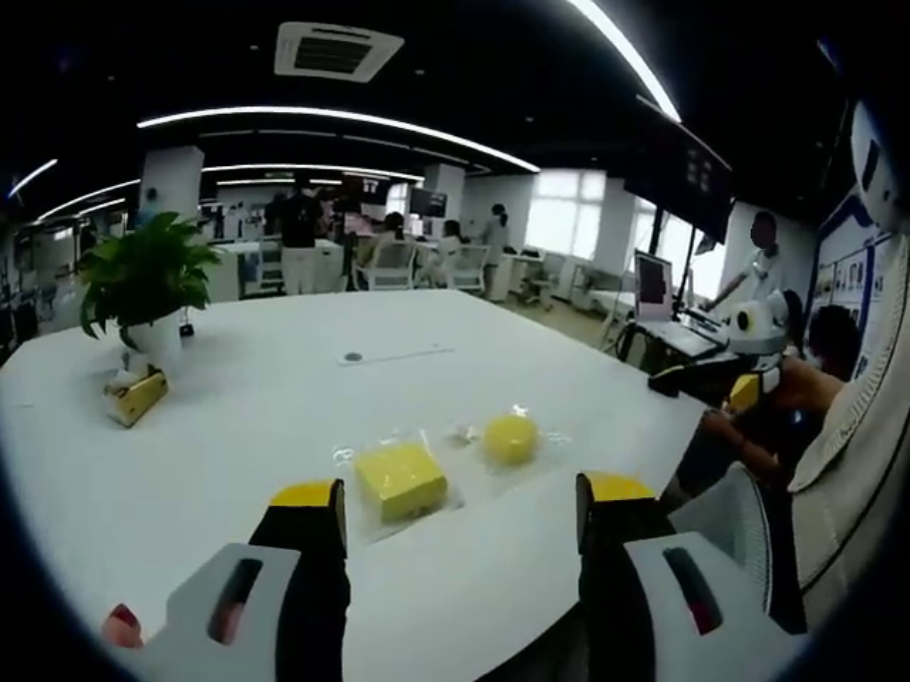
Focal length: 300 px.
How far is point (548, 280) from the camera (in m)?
4.908
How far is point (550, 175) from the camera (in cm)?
520.0
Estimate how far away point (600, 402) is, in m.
0.587
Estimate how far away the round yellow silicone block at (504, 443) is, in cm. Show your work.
Physical span ≈ 8.0 cm
Endpoints: (487, 454), (535, 425)
Apparent span = √((535 − 487)² + (454 − 425)²) = 56 px
Depth = focal length × physical span ÷ apparent span = 300 × 8.0 ÷ 56 = 42.9 cm
